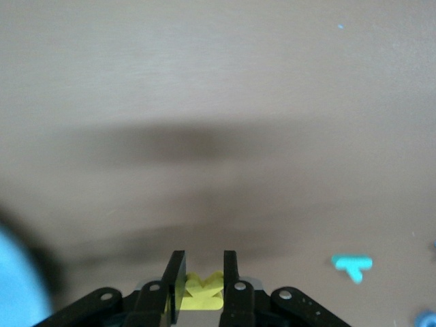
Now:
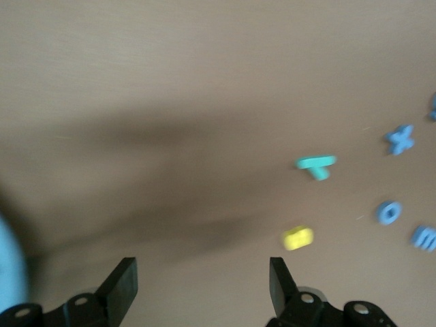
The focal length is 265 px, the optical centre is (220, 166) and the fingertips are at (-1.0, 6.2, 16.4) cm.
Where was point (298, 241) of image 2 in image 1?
out of view
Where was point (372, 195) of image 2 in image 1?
[411, 303]
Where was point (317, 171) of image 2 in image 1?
[352, 274]
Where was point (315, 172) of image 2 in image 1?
[350, 275]
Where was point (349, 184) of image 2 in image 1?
[385, 290]
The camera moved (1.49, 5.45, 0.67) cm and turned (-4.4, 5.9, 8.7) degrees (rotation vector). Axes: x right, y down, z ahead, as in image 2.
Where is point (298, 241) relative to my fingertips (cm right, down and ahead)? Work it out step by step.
Match in image 1: out of view, so can't triangulate
Estimated depth ≈ 25.5 cm
Right of the camera = (x - centre x) · depth / focal length = (298 - 220) · 25.5 / 265 = 7.5 cm
Down from the camera = (y - centre y) · depth / focal length = (241 - 166) · 25.5 / 265 = 7.2 cm
From the fingertips = (right, down, depth) - fingertips = (7.5, 7.2, 25.5) - (-1.0, 6.2, 16.4) = (8.5, 1.0, 9.1) cm
Between the fingers? no
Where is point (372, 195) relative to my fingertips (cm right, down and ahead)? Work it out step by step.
Match in image 1: (411, 303)
Lens distortion: small
Corrected for the turn = (411, 303) rotated by (4.4, -5.9, -8.7) degrees = (382, 245)
Disparity in y = 245 - 195 = 50 px
Pixels from centre = 245 - 166 = 79 px
Depth = (focal length · move down - pixels from centre · move ahead) / disparity = (265 · 5.45 - 79 · 0.67) / 50 = (1444.25 - 52.93) / 50 = 1391.32 / 50 = 27.8 cm
Right of the camera ≈ 16.1 cm
Down from the camera ≈ 3.0 cm
From the fingertips = (right, down, depth) - fingertips = (16.1, 3.0, 27.8) - (-1.0, 6.2, 16.4) = (17.1, -3.2, 11.4) cm
Between the fingers? no
